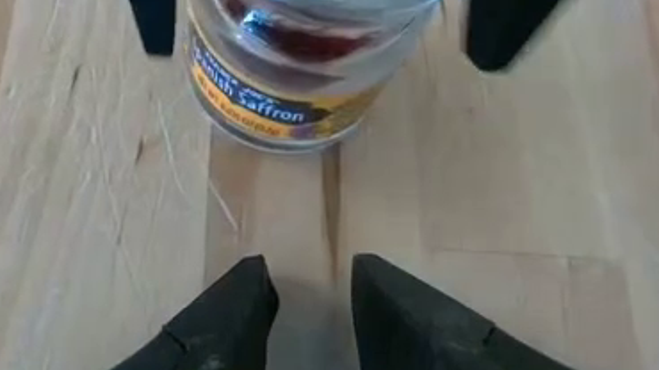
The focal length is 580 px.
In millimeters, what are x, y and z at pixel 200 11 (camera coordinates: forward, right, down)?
(88, -20, -27)

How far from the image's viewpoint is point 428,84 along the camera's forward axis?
133 mm

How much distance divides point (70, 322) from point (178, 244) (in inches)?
0.96

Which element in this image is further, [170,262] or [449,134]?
[449,134]

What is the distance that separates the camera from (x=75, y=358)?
0.099 meters

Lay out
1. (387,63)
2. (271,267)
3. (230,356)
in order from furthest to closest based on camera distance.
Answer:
1. (271,267)
2. (387,63)
3. (230,356)

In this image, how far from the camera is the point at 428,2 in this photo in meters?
0.078

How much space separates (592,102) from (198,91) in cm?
9.1

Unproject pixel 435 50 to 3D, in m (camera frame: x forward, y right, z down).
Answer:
(0.136, 0.023, -0.031)

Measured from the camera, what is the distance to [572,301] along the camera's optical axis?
0.411ft

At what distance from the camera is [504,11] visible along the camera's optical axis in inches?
3.44

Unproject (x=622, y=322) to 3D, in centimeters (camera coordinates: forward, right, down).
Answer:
(12.7, 5.9, 2.8)

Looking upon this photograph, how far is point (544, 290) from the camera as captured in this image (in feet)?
0.409

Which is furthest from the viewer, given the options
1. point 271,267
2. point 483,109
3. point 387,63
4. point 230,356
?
point 483,109

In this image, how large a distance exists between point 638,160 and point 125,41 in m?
0.117

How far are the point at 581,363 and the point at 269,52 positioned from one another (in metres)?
0.088

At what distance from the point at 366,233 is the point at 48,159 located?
0.065 metres

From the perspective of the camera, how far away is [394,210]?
0.400 ft

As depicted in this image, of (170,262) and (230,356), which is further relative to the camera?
(170,262)

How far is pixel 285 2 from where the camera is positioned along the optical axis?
0.244ft

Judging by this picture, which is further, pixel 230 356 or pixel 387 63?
pixel 387 63

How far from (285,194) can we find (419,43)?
0.049 meters

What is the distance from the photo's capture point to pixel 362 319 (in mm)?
97
